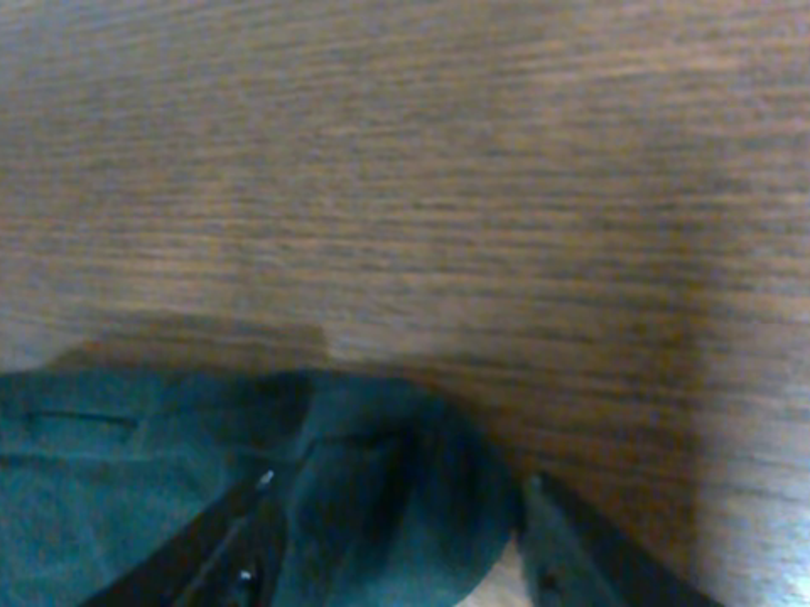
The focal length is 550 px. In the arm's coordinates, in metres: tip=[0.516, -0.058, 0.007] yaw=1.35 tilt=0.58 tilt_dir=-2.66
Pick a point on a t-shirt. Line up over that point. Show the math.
T-shirt: at (118, 456)
Spot straight below the gripper: (416, 486)
Offset right in the picture ≈ -0.080 m
Offset up in the picture ≈ -0.004 m
Picture right, in the arm's axes = (cos(yaw), sin(yaw)) = (cos(1.35), sin(1.35)) = (0.219, 0.976)
Picture up, in the arm's axes = (-sin(yaw), cos(yaw)) = (-0.976, 0.219)
Move = offset right * picture right + offset up * picture up = -0.080 * (0.219, 0.976) + (-0.004) * (-0.976, 0.219) = (-0.014, -0.079) m
Goal = tip + move = (0.516, -0.058) + (-0.014, -0.079) = (0.502, -0.137) m
Distance to move = sqrt((-0.014)^2 + (-0.079)^2) = 0.080 m
Lined up to begin with (within 0.02 m)? 0.080 >= 0.02, so no
